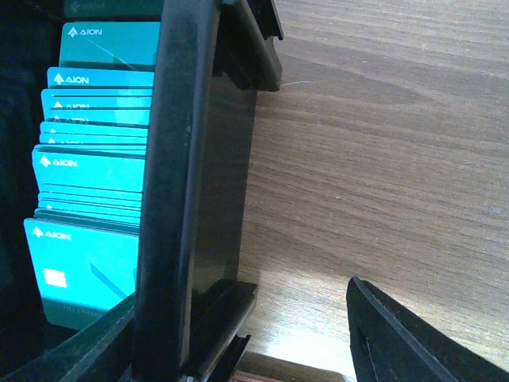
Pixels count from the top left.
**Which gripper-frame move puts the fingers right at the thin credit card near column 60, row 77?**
0.083 m to the left, then 0.058 m up, then 0.067 m forward

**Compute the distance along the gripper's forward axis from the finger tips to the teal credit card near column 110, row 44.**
around 0.069 m

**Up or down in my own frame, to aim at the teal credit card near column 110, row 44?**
up

